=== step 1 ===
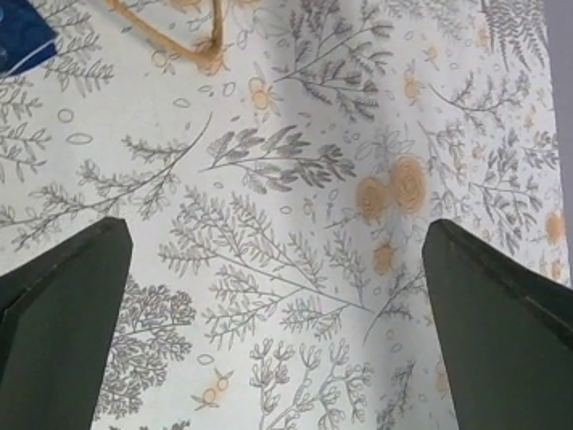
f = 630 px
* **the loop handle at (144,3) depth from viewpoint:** 28.5cm
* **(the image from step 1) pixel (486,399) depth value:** 11.0cm
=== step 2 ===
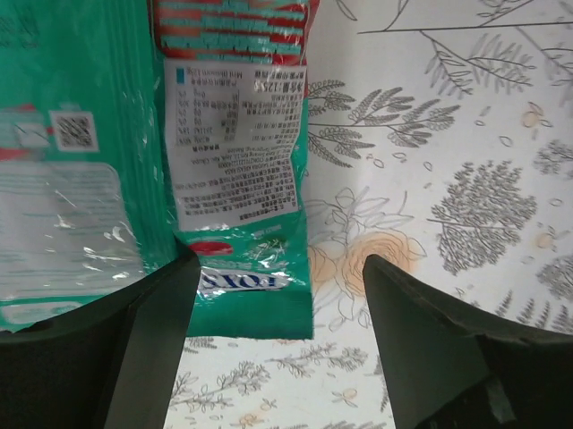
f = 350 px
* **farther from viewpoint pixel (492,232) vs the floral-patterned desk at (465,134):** pixel (492,232)
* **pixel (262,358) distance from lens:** 19.2cm
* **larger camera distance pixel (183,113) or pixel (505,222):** pixel (505,222)
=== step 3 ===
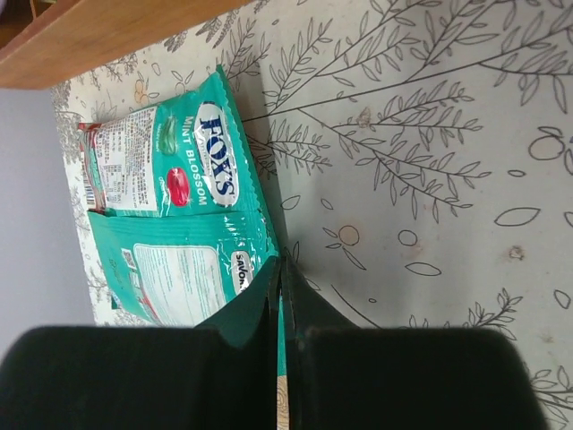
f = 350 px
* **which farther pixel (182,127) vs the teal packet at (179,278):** the teal packet at (179,278)
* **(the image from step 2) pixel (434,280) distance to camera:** 19.1cm
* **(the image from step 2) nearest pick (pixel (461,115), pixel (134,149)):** pixel (134,149)
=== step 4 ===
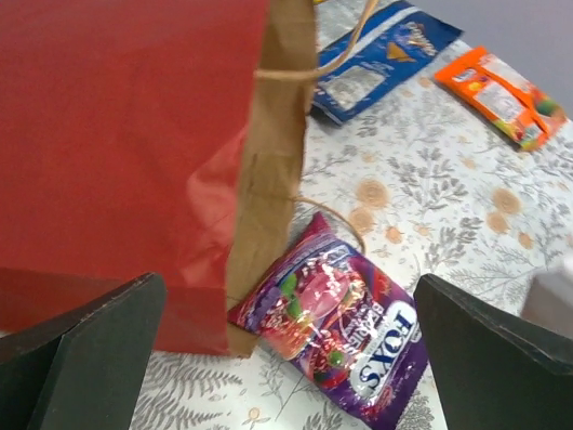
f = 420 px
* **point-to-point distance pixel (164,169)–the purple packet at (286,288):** 17.9cm
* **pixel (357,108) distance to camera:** 53.0cm
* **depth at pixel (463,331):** 10.6cm
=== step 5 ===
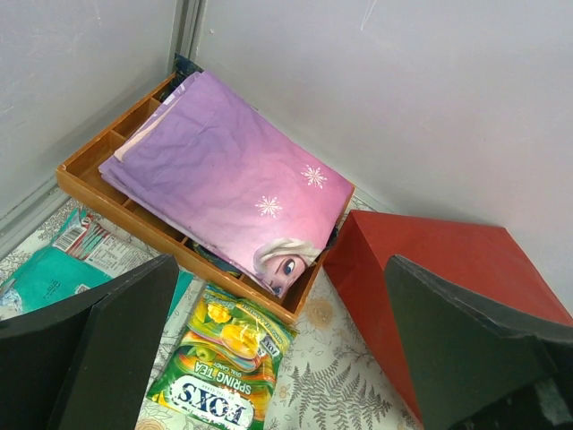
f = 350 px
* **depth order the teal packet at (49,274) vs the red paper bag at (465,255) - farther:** the red paper bag
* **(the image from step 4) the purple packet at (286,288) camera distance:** 36.5cm
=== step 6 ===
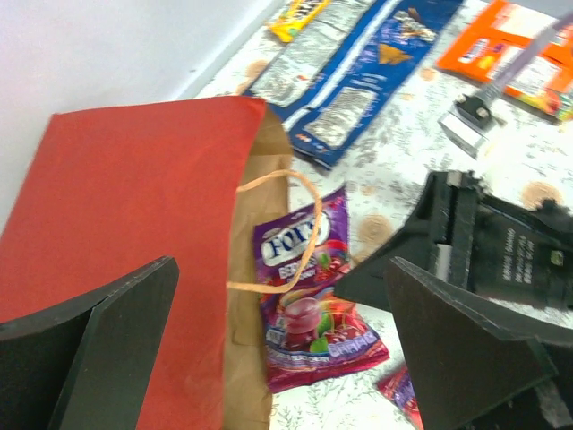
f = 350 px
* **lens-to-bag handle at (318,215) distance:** 31.0cm
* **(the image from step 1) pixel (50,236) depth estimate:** 25.6cm
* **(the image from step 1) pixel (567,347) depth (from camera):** 7.9cm
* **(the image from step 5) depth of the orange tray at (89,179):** 44.4cm
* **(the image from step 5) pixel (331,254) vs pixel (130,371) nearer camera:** pixel (130,371)
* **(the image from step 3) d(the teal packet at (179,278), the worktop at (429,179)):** 13.7cm
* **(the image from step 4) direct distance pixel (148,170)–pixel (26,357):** 15.8cm
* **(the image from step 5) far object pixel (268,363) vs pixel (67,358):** pixel (268,363)
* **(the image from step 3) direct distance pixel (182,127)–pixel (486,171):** 12.2cm
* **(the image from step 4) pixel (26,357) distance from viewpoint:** 7.6cm
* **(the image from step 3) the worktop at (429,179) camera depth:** 10.6cm
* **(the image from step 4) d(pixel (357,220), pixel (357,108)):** 15.8cm
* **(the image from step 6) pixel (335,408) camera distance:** 33.9cm
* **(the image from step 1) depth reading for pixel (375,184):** 39.9cm
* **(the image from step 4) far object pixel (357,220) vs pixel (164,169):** pixel (357,220)
